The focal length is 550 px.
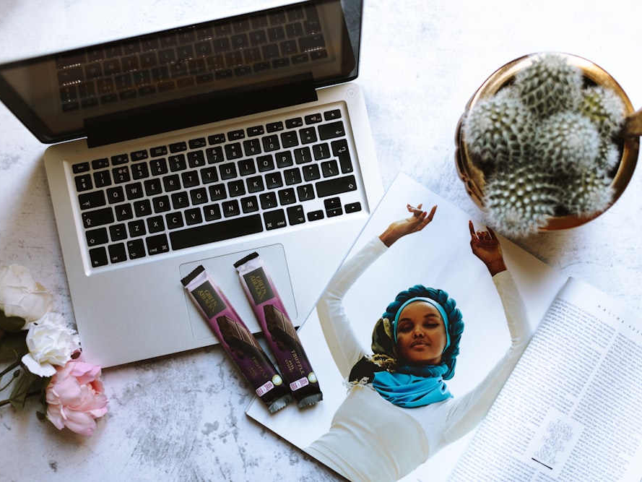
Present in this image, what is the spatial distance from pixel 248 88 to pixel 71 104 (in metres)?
0.20

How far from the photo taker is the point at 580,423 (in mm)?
661

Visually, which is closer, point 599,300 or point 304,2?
point 304,2

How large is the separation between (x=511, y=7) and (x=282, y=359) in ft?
1.74

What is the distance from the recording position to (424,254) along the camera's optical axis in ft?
2.23

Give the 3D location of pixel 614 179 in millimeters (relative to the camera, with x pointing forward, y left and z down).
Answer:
(540, -285, -60)

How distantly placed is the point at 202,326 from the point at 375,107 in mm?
350

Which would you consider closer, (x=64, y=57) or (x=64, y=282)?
(x=64, y=57)

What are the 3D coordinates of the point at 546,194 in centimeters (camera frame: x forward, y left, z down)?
(51, -21, -4)

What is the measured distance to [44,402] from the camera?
2.16ft

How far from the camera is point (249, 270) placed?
667mm

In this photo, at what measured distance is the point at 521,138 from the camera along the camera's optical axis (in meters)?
0.50

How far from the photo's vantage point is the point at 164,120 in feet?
2.19

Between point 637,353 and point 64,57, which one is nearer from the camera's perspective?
point 64,57

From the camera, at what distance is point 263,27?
22.6 inches

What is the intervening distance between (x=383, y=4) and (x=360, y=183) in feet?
0.80

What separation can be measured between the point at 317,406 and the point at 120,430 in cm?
25

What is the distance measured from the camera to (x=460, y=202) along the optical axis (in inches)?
27.4

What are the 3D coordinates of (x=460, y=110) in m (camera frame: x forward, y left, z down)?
(0.70, -0.18, -0.17)

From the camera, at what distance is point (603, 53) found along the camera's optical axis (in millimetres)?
707

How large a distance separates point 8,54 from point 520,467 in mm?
826
